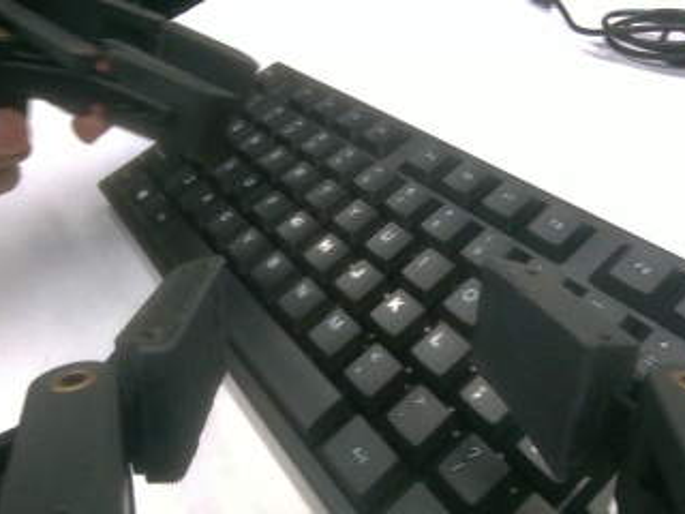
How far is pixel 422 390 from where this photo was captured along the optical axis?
0.136 meters

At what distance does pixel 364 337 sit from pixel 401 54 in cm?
20.6

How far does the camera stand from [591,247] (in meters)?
0.156

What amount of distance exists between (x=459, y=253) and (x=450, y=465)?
2.76 inches

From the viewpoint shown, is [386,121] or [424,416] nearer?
[424,416]

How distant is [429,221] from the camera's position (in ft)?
0.566

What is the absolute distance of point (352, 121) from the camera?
0.717 ft

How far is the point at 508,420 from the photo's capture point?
0.127 metres

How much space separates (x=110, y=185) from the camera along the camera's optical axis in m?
0.239

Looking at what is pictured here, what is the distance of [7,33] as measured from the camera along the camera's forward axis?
0.125 m

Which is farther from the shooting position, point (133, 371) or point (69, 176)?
point (69, 176)

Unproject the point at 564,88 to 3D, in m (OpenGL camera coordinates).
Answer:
(0.110, 0.084, -0.239)

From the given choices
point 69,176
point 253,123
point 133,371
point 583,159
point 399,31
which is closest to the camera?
point 133,371

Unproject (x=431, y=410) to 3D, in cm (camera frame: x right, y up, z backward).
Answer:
(2.5, -4.3, -13.3)

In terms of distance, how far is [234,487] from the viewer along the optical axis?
149 millimetres

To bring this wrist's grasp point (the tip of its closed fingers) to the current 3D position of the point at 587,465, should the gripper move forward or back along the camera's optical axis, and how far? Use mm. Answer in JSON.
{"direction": "back", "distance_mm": 40}

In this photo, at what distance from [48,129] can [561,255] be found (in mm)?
341

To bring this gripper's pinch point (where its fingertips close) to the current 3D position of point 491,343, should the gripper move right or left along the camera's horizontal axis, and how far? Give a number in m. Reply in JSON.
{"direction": "right", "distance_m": 0.028}

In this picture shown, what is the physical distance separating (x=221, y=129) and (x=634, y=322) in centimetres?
13.9

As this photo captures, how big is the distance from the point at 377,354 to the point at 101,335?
128 millimetres

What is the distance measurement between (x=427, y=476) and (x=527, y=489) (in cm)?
2.5

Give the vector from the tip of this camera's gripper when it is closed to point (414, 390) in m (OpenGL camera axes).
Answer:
(0.020, -0.032, -0.024)

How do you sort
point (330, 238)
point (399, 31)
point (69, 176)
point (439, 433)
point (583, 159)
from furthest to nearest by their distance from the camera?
point (399, 31) > point (69, 176) > point (583, 159) > point (330, 238) > point (439, 433)

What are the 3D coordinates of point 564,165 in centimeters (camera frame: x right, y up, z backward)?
(9.6, 3.9, -20.8)

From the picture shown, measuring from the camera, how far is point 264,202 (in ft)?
0.652

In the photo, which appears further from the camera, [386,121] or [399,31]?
[399,31]

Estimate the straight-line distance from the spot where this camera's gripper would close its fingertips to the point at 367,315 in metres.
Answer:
0.046
